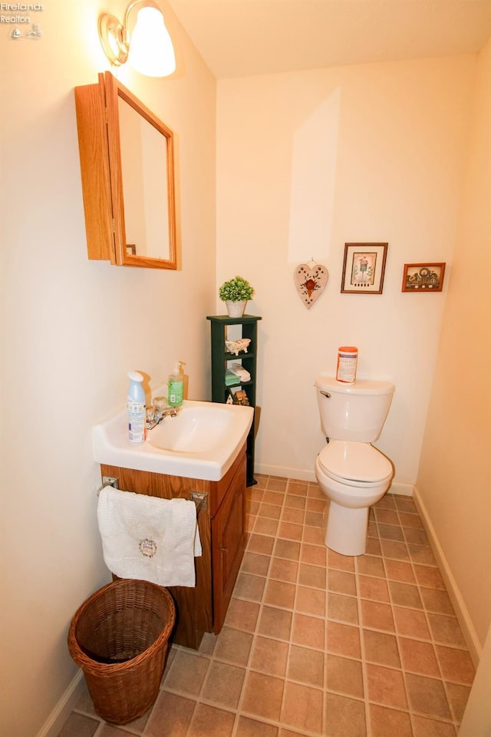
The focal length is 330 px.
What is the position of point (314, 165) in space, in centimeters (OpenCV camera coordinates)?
(41, -122, 198)

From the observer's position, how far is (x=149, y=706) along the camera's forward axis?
3.74 feet

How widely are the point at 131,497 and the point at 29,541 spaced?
29cm

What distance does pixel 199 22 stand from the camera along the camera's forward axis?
60.5 inches

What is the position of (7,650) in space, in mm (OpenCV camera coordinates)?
(-629, 745, 871)

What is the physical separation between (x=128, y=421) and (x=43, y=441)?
316 millimetres

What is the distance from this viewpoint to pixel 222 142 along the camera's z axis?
6.79ft

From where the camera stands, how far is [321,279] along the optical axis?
2.08 m

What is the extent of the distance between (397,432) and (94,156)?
2209mm

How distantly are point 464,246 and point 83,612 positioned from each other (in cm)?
234

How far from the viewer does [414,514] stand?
2141 millimetres

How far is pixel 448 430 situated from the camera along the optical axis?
1.79m

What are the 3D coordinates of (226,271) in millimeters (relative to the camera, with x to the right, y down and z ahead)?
(-128, -661, 2244)

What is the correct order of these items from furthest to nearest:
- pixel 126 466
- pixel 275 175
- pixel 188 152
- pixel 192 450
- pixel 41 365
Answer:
pixel 275 175, pixel 188 152, pixel 192 450, pixel 126 466, pixel 41 365

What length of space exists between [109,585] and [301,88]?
2.64m

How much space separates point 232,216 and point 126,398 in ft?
4.73

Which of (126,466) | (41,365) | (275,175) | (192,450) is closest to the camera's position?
(41,365)

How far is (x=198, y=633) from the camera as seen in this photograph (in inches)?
51.4

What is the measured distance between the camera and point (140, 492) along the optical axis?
117 centimetres

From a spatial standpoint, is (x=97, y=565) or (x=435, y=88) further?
(x=435, y=88)

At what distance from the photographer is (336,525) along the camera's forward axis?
180 centimetres

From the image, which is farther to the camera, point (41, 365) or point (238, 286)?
point (238, 286)
